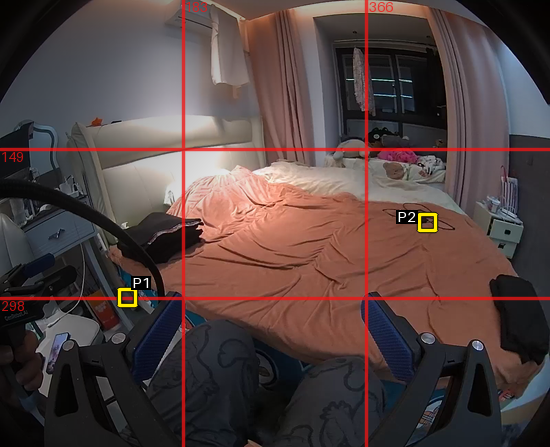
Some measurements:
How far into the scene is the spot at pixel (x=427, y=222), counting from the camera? 0.836 m
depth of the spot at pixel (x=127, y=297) 0.949 m
